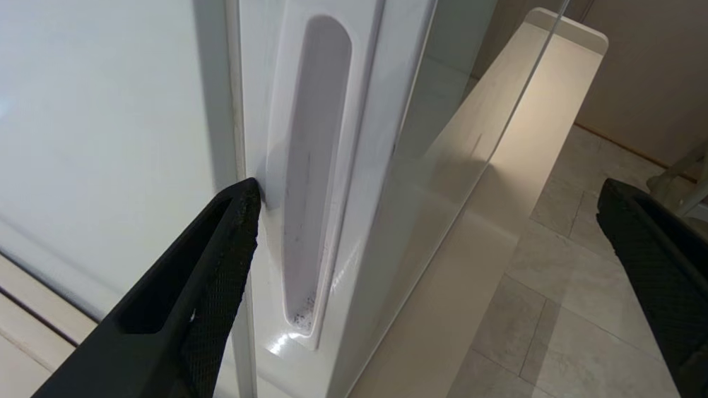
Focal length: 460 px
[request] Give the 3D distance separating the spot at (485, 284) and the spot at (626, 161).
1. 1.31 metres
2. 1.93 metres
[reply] 2.
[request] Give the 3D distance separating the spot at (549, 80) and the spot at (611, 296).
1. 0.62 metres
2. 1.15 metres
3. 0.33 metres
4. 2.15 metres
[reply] 2.
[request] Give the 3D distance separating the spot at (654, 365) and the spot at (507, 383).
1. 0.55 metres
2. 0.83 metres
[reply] 1.
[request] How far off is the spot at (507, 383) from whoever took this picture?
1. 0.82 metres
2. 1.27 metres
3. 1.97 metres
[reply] 2.
